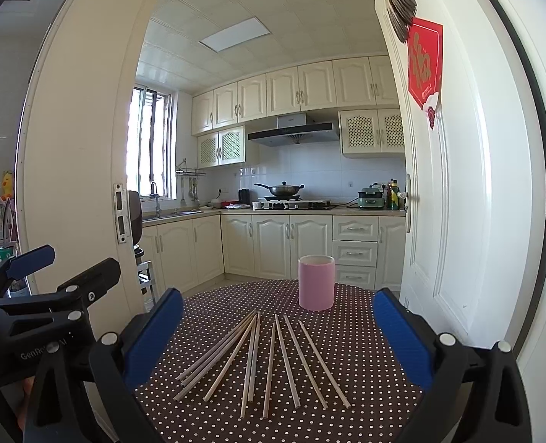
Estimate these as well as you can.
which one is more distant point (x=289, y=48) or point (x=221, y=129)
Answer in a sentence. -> Of point (x=289, y=48) and point (x=221, y=129), the more remote from the camera is point (x=221, y=129).
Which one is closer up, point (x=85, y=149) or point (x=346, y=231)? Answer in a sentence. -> Of point (x=85, y=149) and point (x=346, y=231), the shallower in depth is point (x=85, y=149).
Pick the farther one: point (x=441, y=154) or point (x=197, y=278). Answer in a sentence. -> In this photo, of point (x=441, y=154) and point (x=197, y=278), the more distant one is point (x=197, y=278).
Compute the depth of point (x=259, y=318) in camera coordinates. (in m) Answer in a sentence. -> The range from the camera to point (x=259, y=318) is 0.47 meters.
